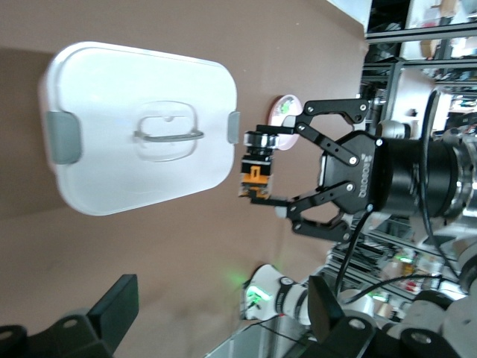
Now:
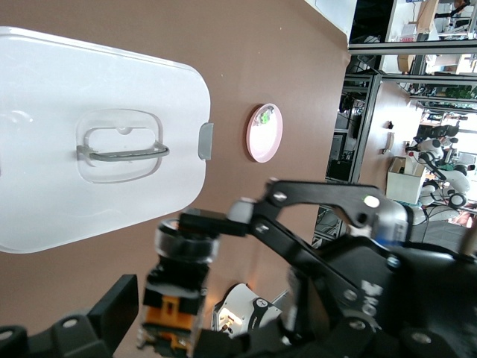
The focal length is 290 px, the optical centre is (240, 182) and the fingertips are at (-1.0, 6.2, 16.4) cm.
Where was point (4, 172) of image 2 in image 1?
[85, 150]
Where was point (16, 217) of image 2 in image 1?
[92, 185]
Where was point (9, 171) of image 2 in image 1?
[88, 149]
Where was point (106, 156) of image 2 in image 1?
[156, 138]
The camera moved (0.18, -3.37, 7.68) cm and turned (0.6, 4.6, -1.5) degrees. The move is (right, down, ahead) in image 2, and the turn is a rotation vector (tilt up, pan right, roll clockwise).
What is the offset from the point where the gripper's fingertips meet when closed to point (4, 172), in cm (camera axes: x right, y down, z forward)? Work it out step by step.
Same point in image 1: (85, 150)
Lens distortion: small
Without the rotation = (85, 150) rotated by (-0.6, -4.6, 1.5) degrees = (55, 147)
Parallax in x = 55 - 4 = 51 px
Pixels from centre = 55 - 240 = -185 px
Depth = (focal length * move right - pixels from centre * move ahead) / parallax = (290 * 0.18 - (-185) * 7.68) / 51 = (52.2 - (-1420.8)) / 51 = 1473 / 51 = 28.9 cm
Right of the camera: about -23.9 cm
Down from the camera: about -1.0 cm
Offset = (right, down, depth) - fingertips = (-23.9, -1.0, 28.9) - (-1.0, 6.2, 16.4) = (-22.9, -7.2, 12.5) cm
Between the fingers? no
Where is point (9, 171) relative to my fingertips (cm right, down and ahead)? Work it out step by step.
Same point in image 1: (88, 149)
Lens distortion: small
Without the rotation = (88, 149) rotated by (-0.6, -4.6, 1.5) degrees = (58, 146)
Parallax in x = 58 - 9 = 49 px
Pixels from centre = 58 - 240 = -182 px
Depth = (focal length * move right - pixels from centre * move ahead) / parallax = (290 * 0.18 - (-182) * 7.68) / 49 = (52.2 - (-1397.76)) / 49 = 1449.96 / 49 = 29.6 cm
Right of the camera: about -23.9 cm
Down from the camera: about -1.1 cm
Offset = (right, down, depth) - fingertips = (-23.9, -1.1, 29.6) - (-1.0, 6.2, 16.4) = (-22.9, -7.3, 13.2) cm
Between the fingers? no
